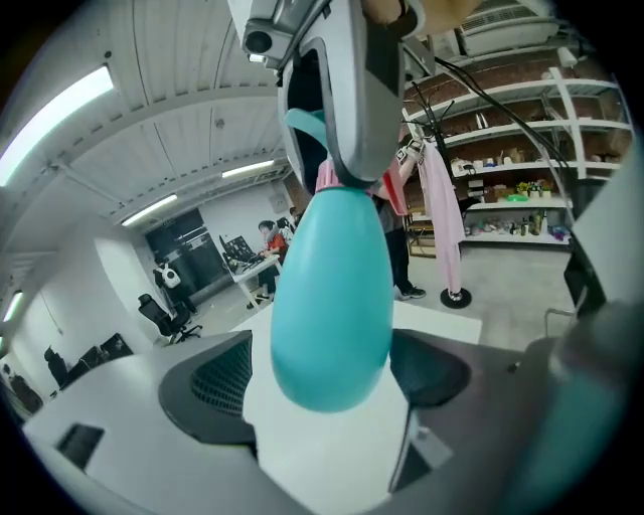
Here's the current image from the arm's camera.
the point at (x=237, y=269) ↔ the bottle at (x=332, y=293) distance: 2.2 m
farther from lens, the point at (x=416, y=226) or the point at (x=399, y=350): The point at (x=416, y=226)
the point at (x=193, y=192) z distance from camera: 3.2 m
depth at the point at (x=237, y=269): 1.9 m
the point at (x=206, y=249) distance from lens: 4.1 m
